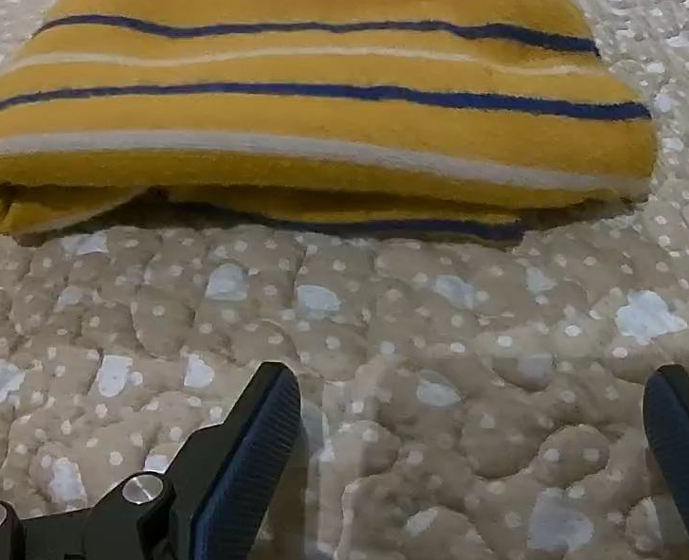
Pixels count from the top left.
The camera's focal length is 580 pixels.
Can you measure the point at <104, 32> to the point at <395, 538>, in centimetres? Estimated: 20.3 centimetres.
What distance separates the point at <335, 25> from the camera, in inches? About 8.0 inches.
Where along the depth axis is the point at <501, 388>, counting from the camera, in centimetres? Roughly 15.7 centimetres from the viewpoint.
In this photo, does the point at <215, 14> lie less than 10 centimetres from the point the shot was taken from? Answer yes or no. No
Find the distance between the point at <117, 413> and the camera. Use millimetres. The camera is 161 millimetres from the point at <117, 413>.
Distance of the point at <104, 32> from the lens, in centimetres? It's about 20.4 centimetres away.
